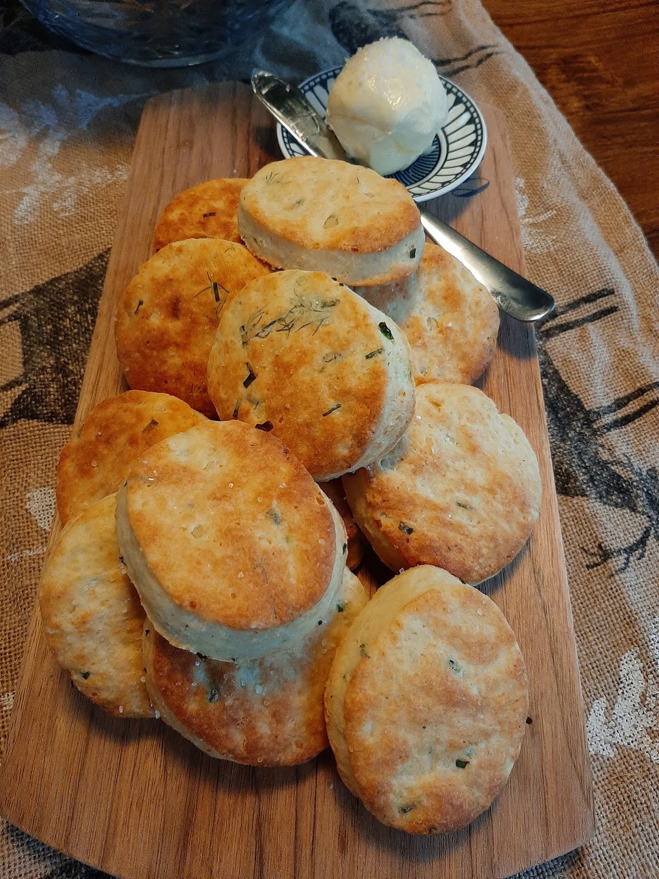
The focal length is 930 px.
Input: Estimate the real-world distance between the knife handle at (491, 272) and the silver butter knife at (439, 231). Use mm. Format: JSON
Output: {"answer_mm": 29}
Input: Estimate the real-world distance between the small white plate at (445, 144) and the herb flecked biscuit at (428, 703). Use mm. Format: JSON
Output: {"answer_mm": 252}
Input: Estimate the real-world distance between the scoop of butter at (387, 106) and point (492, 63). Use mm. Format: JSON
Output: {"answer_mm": 153}
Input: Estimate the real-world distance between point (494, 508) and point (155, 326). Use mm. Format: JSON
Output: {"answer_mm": 135}
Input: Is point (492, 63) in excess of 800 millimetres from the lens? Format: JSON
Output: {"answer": false}
